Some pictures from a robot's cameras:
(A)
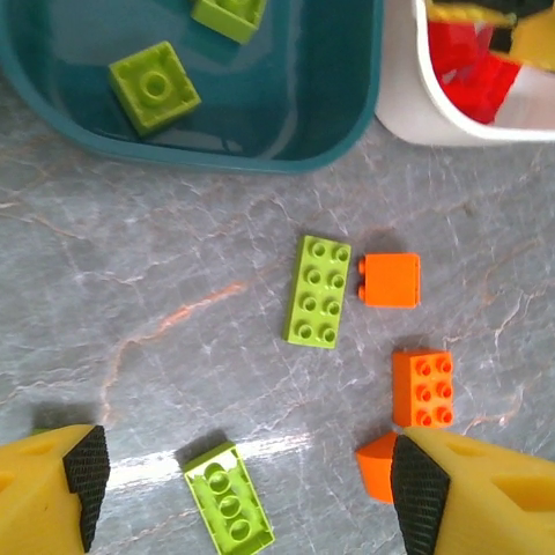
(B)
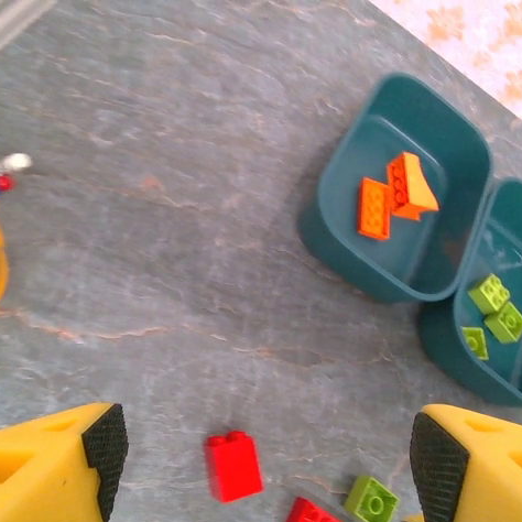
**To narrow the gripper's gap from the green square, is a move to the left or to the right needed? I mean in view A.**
left

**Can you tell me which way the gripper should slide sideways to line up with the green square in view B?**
right

